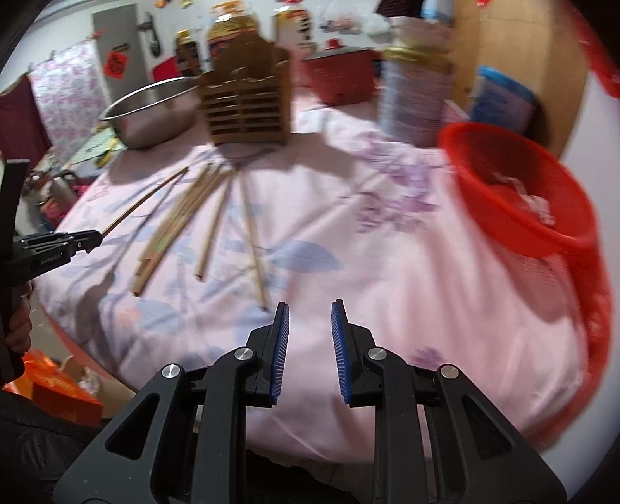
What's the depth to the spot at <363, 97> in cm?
Roughly 45.6 centimetres
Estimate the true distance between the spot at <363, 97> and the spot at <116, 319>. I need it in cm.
Roughly 59.3 centimetres
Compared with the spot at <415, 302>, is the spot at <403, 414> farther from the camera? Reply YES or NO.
NO
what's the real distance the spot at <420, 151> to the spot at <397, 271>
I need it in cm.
Roughly 24.9 centimetres
